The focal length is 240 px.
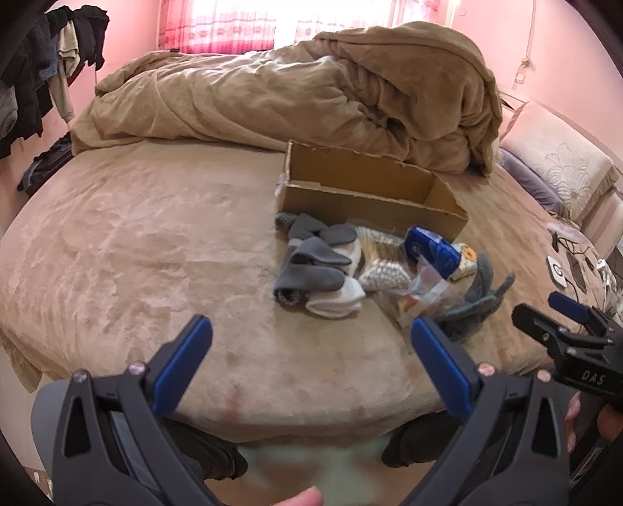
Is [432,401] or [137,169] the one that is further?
[137,169]

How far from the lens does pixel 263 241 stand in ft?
0.88

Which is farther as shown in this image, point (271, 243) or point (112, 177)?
point (112, 177)

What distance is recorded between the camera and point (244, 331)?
7.94 inches

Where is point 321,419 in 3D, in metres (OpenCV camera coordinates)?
(0.010, 0.148, 0.174)

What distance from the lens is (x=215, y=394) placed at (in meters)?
0.16

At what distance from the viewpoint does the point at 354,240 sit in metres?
0.23

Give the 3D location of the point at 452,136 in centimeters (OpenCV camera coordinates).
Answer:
(36.7, -29.8, 48.3)

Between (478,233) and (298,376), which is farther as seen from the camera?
(478,233)

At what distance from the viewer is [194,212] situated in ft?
0.94

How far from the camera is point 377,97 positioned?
0.42 meters

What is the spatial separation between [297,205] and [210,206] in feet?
0.43

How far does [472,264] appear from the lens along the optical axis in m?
0.27

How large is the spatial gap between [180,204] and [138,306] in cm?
16.3

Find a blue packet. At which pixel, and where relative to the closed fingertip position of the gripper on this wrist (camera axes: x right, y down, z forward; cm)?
(432, 249), offset (13.7, -3.8, 11.2)

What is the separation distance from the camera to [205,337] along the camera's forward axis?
0.326 ft

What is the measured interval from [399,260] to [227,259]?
0.18 meters

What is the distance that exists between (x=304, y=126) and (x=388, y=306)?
14.46 inches
